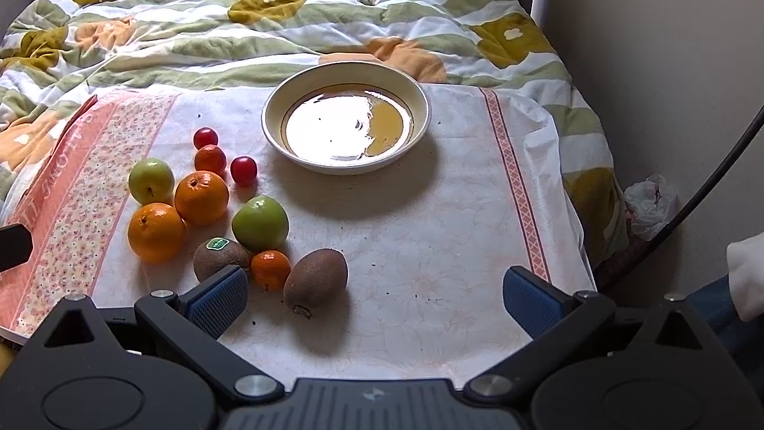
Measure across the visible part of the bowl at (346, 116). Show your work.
True size ≈ 19.8 cm
Edge pixels: (261, 117), (430, 117)
Size in pixels = 430 - 261 = 169 px
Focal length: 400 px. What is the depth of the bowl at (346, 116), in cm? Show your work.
Distance = focal length * true size / size in pixels = 400 * 19.8 / 169 = 46.9 cm
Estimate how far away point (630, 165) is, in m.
0.894
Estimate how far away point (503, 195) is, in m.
0.420
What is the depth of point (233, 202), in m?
0.417
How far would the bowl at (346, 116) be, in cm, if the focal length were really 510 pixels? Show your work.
Distance = focal length * true size / size in pixels = 510 * 19.8 / 169 = 59.8 cm
